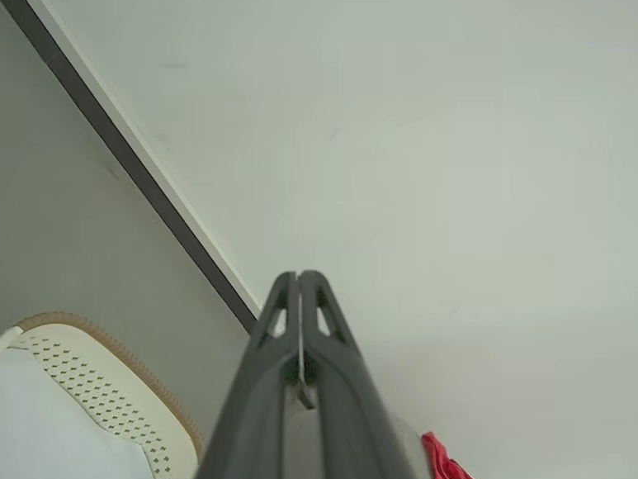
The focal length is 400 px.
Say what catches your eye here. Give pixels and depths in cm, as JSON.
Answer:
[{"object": "basket", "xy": [108, 395], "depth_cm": 45.4}]

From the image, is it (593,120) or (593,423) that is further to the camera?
(593,423)

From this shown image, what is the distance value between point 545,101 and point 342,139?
296mm

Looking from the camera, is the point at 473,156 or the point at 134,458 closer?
the point at 134,458

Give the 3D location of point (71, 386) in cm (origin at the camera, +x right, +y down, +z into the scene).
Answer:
(-29.1, 17.4, 44.5)

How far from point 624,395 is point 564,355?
0.634ft

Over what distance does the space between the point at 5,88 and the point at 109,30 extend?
176 millimetres

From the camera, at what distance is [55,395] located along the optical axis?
16.95 inches

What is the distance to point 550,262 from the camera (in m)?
0.738

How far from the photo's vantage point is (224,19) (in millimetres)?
581

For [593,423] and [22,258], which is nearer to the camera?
[22,258]

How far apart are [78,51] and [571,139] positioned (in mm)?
776

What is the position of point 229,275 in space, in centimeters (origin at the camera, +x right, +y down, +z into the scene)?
(-18.6, 7.4, 82.1)

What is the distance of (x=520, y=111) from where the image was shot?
2.001 feet

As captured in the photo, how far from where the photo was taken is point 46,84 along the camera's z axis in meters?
0.622

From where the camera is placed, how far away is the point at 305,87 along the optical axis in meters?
0.622

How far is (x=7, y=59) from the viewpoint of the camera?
568 millimetres

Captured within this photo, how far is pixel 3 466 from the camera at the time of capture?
354 millimetres
